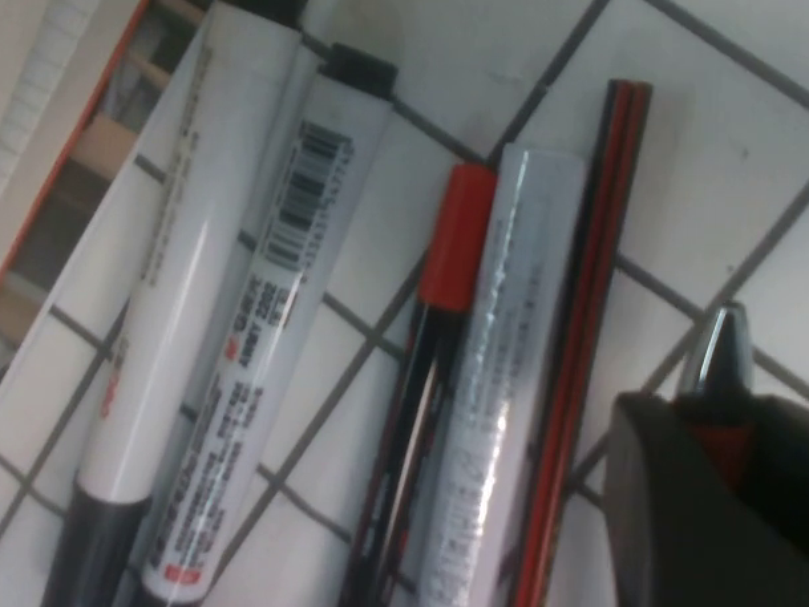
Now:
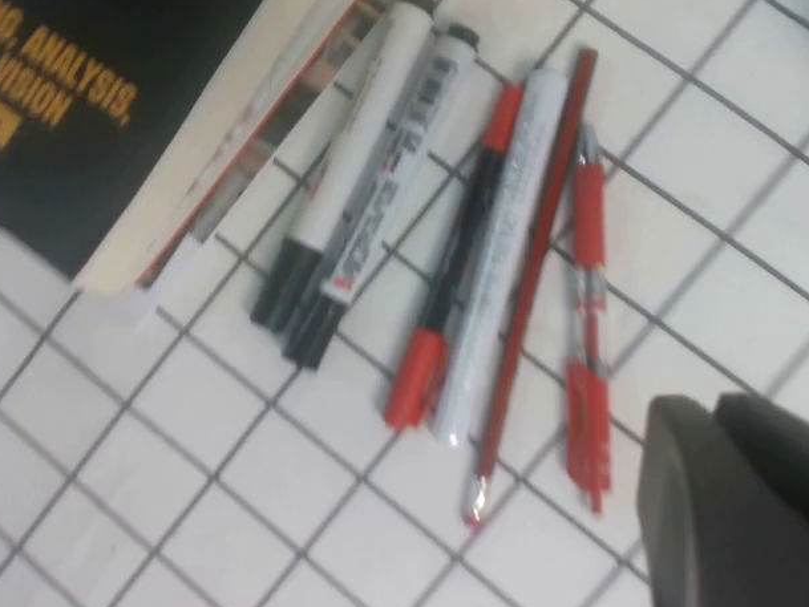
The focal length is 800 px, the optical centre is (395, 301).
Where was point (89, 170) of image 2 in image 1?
out of view
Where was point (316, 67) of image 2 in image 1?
[96, 130]
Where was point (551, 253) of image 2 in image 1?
[574, 498]
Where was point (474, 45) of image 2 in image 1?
[386, 91]
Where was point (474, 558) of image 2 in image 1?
out of view
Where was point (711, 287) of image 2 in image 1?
out of view
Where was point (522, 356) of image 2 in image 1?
out of view
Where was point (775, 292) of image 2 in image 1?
out of view
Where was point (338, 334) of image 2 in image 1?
out of view
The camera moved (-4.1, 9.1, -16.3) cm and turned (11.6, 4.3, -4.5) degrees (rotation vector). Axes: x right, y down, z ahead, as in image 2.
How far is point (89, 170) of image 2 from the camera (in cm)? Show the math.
Same point in image 1: out of view, so can't triangulate
Depth ≈ 28.1 cm
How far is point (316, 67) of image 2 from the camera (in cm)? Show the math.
Same point in image 1: (96, 130)
Lens distortion: small
Corrected for the turn = (96, 130) rotated by (-11.6, -4.3, 4.5) degrees = (42, 267)
Shift in x = 42 - 316 = -274 px
Pixels from centre = 42 - 395 = -353 px
Depth = (focal length × move right - pixels from centre × move ahead) / shift = (800 × (-4.1) - (-353) × (-16.3)) / (-274) = (-3280 - 5753.9) / (-274) = -9033.9 / (-274) = 33.0 cm
